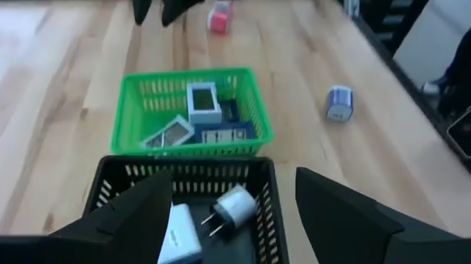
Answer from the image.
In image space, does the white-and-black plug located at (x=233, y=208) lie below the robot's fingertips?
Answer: Yes
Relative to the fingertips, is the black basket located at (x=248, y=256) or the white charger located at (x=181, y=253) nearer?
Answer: The white charger
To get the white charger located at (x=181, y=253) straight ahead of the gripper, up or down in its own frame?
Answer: Down
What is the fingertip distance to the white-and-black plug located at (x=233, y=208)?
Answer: 135mm
